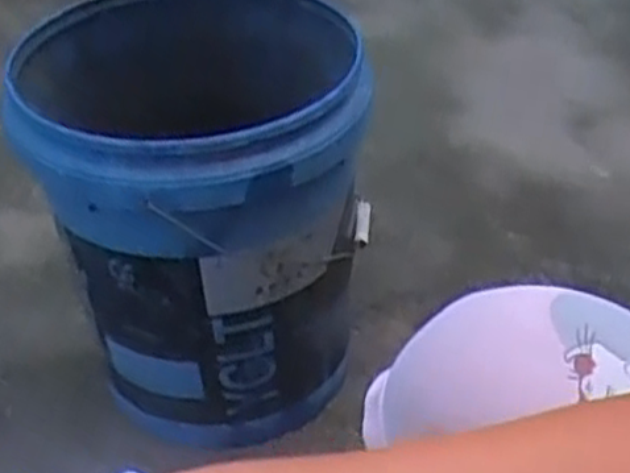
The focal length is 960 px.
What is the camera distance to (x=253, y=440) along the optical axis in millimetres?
999

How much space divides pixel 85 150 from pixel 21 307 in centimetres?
45.8

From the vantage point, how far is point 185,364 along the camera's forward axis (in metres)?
0.912

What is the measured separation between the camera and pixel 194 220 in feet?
2.512

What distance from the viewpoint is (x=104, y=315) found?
0.895 metres

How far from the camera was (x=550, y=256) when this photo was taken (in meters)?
1.293

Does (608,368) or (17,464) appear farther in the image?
(17,464)

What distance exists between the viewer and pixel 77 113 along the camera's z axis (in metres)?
0.944

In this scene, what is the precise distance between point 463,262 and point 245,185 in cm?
63.1

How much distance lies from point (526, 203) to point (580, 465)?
38.05 inches

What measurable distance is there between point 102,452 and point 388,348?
1.166 ft

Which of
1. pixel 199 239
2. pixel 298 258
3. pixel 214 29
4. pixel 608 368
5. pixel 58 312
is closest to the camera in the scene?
pixel 608 368

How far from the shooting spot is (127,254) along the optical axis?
0.824m

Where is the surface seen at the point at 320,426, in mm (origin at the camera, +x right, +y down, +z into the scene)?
(7, 210, 1059)

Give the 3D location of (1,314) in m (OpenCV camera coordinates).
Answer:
(-0.362, 0.091, 1.140)

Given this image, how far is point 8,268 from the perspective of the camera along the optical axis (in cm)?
121.3

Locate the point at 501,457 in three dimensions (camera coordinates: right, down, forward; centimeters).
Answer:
(6.0, 7.1, 30.3)

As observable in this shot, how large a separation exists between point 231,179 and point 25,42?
236 mm

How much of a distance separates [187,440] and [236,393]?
0.366ft

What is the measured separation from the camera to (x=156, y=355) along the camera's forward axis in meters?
0.910

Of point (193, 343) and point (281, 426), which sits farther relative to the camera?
point (281, 426)

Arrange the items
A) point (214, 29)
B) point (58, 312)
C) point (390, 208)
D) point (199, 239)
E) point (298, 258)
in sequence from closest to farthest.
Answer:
point (199, 239), point (298, 258), point (214, 29), point (58, 312), point (390, 208)

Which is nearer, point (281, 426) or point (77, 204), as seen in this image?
point (77, 204)
